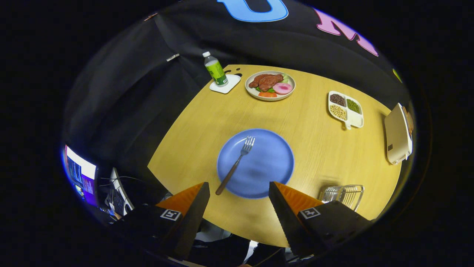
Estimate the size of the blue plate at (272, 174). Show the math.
Physical size ≈ 20.2 cm
Edges: (216, 163), (294, 163)
Size in pixels = 294 - 216 = 78 px
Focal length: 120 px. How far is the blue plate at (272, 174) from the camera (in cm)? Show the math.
Distance = focal length × physical size / size in pixels = 120 × 20.2 / 78 = 31.1 cm
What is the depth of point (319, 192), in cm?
22.8
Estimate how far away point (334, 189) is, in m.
0.193
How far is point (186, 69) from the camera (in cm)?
69.5
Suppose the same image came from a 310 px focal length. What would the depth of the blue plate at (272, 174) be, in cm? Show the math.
Distance = focal length × physical size / size in pixels = 310 × 20.2 / 78 = 80.3 cm
